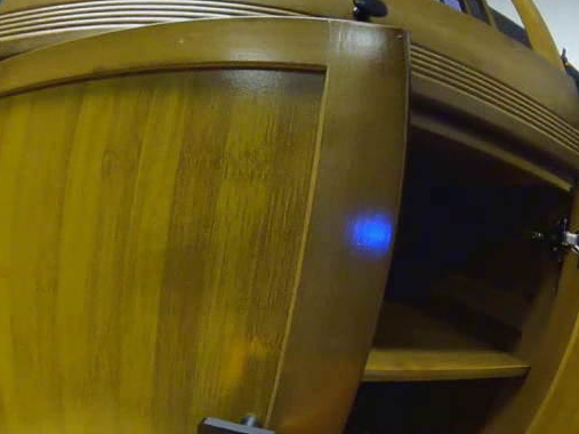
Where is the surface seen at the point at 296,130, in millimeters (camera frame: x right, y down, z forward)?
(3, -38, 137)

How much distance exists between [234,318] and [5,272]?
132 mm

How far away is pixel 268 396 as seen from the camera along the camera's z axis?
13.3cm

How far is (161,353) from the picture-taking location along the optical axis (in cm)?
14.1

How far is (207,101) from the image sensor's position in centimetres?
14.2

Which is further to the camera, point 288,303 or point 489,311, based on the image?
point 489,311

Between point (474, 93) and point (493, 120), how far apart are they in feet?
0.080

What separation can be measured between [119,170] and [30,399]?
0.531 ft

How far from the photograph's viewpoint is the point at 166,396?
140 millimetres

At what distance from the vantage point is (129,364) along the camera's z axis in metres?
0.142

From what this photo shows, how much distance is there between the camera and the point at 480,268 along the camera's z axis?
408 mm

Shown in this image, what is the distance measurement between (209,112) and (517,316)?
369mm

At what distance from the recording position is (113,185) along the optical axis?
14.6 centimetres

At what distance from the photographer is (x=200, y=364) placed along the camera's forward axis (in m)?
0.138

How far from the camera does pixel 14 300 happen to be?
150 millimetres

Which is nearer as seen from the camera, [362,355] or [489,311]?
[362,355]

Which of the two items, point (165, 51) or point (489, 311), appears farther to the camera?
point (489, 311)

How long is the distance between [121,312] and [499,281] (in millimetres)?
394

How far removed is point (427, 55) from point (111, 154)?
8.13 inches

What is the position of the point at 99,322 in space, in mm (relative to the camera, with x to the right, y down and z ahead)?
(-87, 53, 144)

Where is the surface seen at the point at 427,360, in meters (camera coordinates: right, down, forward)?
(0.124, 0.131, 0.277)
